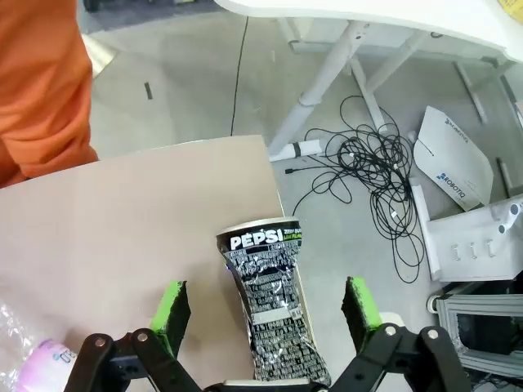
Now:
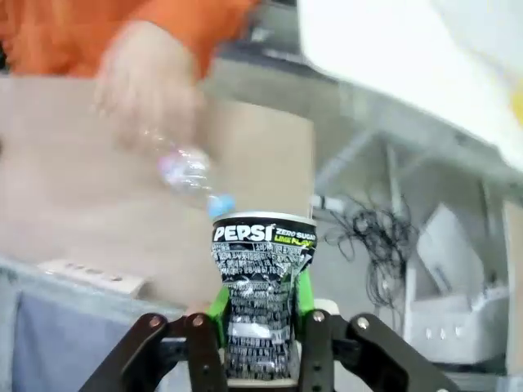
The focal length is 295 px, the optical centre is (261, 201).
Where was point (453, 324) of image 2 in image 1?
[483, 241]
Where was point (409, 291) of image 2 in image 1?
[421, 211]
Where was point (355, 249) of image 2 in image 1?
[349, 187]
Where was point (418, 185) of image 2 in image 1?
[394, 89]
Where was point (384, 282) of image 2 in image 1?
[392, 211]
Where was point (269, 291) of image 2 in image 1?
moved
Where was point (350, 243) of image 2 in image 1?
[342, 182]
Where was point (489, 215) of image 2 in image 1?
[474, 98]
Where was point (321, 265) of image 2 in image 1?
[317, 218]
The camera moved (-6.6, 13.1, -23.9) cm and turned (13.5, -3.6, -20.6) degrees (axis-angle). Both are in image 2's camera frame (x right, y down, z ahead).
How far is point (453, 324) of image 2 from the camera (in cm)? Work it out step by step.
Same point in image 1: (483, 241)
Lens distortion: too large to triangulate
Depth: about 102.5 cm
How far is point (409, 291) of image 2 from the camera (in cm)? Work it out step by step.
Same point in image 1: (421, 211)
Lens distortion: too large to triangulate
Depth: about 136.0 cm
